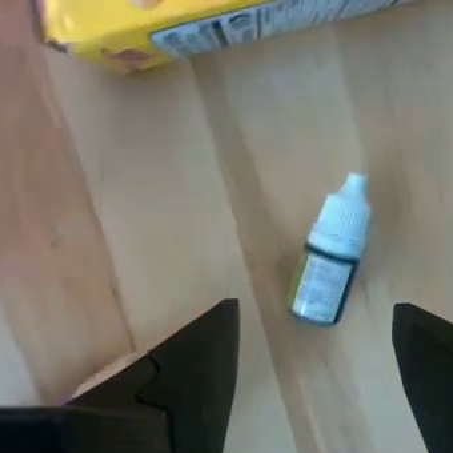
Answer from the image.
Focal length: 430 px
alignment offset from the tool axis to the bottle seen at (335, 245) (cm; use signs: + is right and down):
1, -1
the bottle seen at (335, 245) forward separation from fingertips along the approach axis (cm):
3
